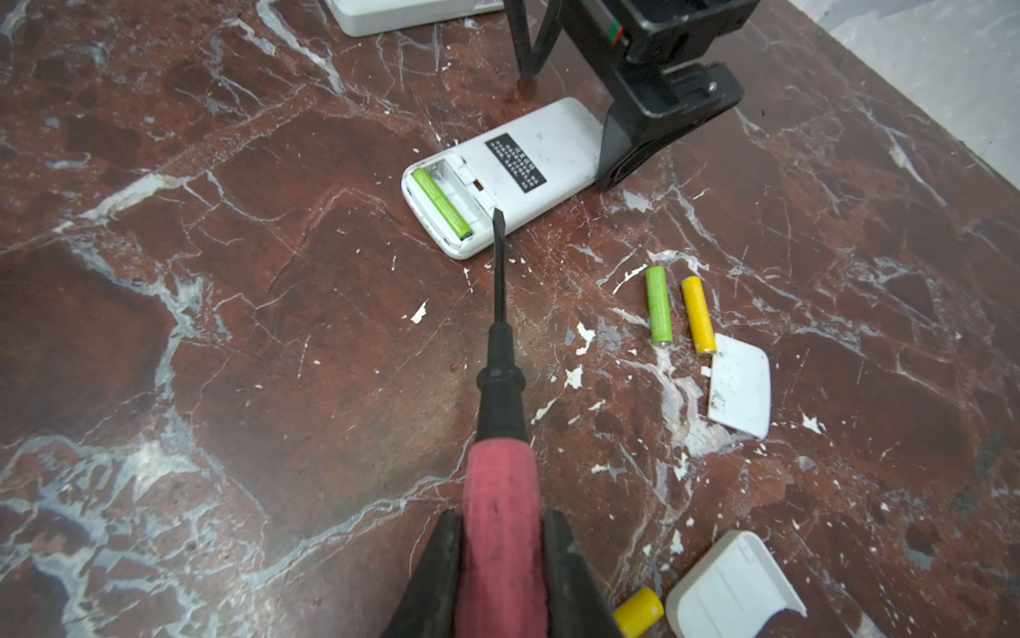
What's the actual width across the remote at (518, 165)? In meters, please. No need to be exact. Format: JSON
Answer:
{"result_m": 0.05}
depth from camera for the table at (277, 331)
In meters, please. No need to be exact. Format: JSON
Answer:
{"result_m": 0.16}
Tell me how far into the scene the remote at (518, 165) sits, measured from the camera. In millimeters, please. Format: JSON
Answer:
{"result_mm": 200}
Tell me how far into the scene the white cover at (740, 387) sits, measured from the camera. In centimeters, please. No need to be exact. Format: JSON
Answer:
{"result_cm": 20}
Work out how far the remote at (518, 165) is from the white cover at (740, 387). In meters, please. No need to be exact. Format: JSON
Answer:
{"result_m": 0.17}
